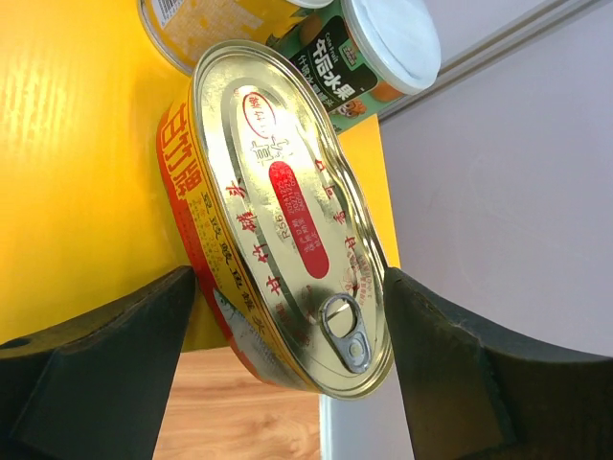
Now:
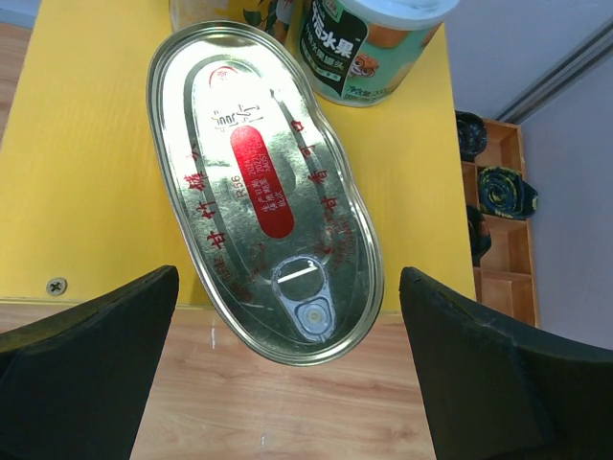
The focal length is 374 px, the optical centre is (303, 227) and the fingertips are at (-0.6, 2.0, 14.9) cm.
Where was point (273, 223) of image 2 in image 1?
[314, 264]
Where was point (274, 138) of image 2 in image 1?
[304, 176]
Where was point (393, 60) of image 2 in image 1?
[375, 110]
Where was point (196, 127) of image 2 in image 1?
[239, 159]
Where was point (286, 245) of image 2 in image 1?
[326, 285]
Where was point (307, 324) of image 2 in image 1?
[351, 358]
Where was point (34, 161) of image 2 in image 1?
out of view
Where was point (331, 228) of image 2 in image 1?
[354, 266]
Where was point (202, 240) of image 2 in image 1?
[262, 286]
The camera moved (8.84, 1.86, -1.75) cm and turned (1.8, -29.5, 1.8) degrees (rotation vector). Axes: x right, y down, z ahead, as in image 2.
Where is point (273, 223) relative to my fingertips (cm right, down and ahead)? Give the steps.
Same point in image 1: (314, 264)
Lens distortion: small
Corrected for the turn = (314, 264) rotated by (-1.8, 29.5, -1.8) degrees = (532, 280)
Disparity in x = 532 - 273 = 259 px
Pixels from centre = 532 - 303 = 229 px
Depth = (focal length * move right - pixels from centre * move ahead) / disparity = (374 * 8.84 - 229 * (-1.75)) / 259 = (3306.16 - (-400.75)) / 259 = 3706.91 / 259 = 14.3 cm
Right of the camera = (x - centre x) * depth / focal length = (273 - 303) * 14.3 / 374 = -1.1 cm
Down from the camera = (y - centre y) * depth / focal length = (223 - 227) * 14.3 / 374 = -0.2 cm
Offset = (right, down, depth) - fingertips = (-1.1, -0.2, 14.3) - (-0.6, 2.0, 14.9) = (-0.5, -2.2, -0.6) cm
Between the fingers? no
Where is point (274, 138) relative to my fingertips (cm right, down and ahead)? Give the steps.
Same point in image 1: (304, 176)
Lens distortion: small
Corrected for the turn = (304, 176) rotated by (-1.8, 29.5, -1.8) degrees = (514, 178)
Disparity in x = 514 - 274 = 240 px
Pixels from centre = 514 - 303 = 211 px
Depth = (focal length * move right - pixels from centre * move ahead) / disparity = (374 * 8.84 - 211 * (-1.75)) / 240 = (3306.16 - (-369.25)) / 240 = 3675.41 / 240 = 15.3 cm
Right of the camera = (x - centre x) * depth / focal length = (274 - 303) * 15.3 / 374 = -1.2 cm
Down from the camera = (y - centre y) * depth / focal length = (138 - 227) * 15.3 / 374 = -3.6 cm
Offset = (right, down, depth) - fingertips = (-1.2, -3.6, 15.3) - (-0.6, 2.0, 14.9) = (-0.6, -5.6, 0.4) cm
Between the fingers? no
